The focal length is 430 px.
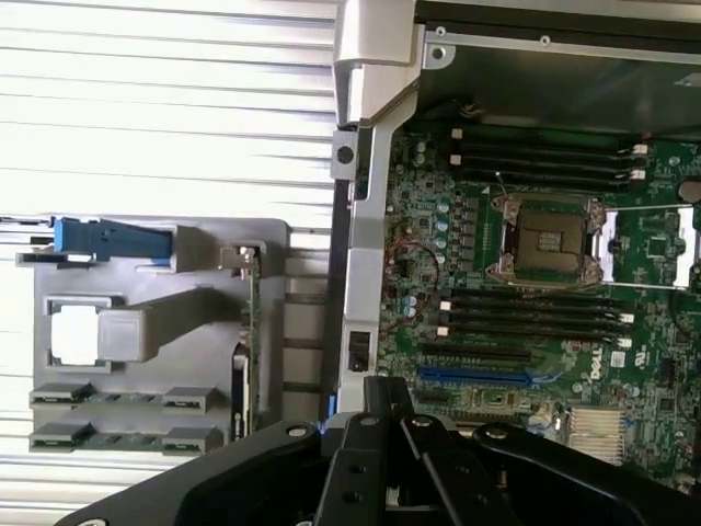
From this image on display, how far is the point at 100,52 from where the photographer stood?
14.27 inches

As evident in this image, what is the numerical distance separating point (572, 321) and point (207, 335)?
30.9cm

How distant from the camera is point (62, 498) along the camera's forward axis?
0.377 m

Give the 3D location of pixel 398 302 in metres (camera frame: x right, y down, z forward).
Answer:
(0.040, 0.029, 0.360)

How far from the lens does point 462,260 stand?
0.358 metres

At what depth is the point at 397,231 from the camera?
1.172 ft

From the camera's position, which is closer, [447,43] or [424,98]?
[447,43]

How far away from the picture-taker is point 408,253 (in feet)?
1.179

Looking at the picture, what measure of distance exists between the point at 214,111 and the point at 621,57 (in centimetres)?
29.6

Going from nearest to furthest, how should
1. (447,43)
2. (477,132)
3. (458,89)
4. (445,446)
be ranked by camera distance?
(445,446) → (447,43) → (458,89) → (477,132)

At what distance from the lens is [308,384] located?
0.379 m

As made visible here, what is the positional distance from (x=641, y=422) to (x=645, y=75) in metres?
0.286

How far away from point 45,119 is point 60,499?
332mm

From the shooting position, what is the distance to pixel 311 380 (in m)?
0.379

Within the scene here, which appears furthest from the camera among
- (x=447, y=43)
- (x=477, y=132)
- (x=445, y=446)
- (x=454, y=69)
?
(x=477, y=132)

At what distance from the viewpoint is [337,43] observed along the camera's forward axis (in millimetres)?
208

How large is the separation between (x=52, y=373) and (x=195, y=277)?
0.486ft

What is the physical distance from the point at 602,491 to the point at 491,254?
0.955ft

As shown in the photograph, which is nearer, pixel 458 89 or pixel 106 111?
pixel 458 89

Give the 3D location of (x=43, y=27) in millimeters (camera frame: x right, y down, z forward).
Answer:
(-260, -204, 362)

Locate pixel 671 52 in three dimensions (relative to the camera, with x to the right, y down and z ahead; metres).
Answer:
(0.155, -0.104, 0.205)

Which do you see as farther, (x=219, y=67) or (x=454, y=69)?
(x=219, y=67)

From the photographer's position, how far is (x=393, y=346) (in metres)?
0.364
